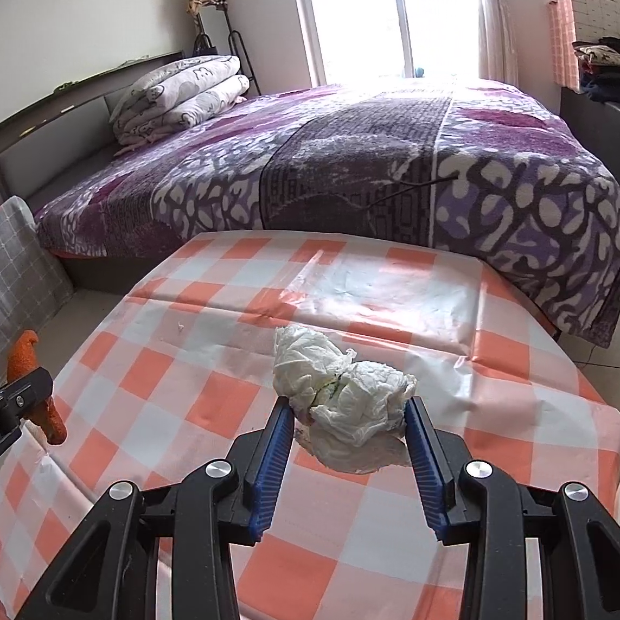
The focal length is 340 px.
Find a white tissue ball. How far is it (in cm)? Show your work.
Pixel: (367, 404)
Edge pixels: (338, 438), (399, 371)
Size in the image = sqrt((399 - 338)^2 + (438 - 371)^2) = 91 px
Actual size: about 3.1 cm
Distance = focal length * actual size / size in the image = 340 * 3.1 / 91 = 11.6 cm
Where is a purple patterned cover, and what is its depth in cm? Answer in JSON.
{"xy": [527, 201], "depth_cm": 34.9}
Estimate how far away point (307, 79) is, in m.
2.013
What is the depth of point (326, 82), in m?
2.039
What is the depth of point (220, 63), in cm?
129.5
